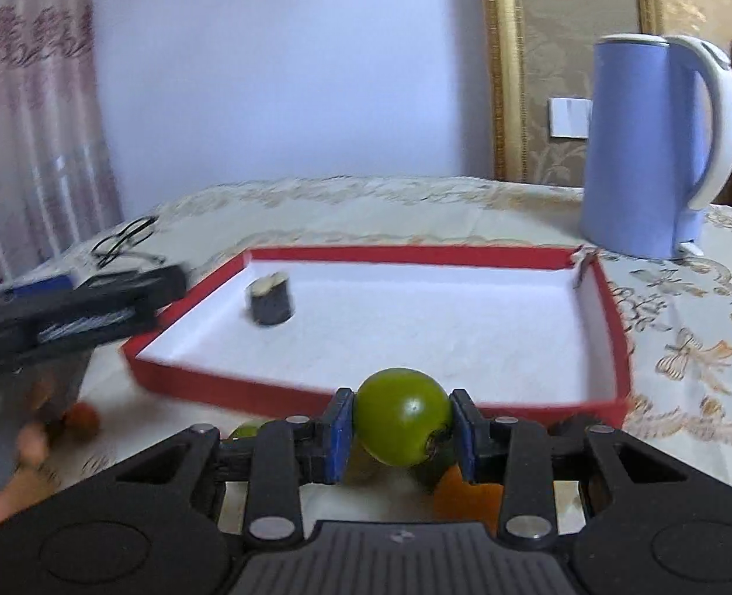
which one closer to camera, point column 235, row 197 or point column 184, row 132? Point column 235, row 197.
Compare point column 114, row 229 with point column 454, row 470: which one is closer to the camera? Point column 454, row 470.
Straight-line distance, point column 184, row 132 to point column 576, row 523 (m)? 1.343 m.
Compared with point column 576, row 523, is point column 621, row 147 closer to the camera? No.
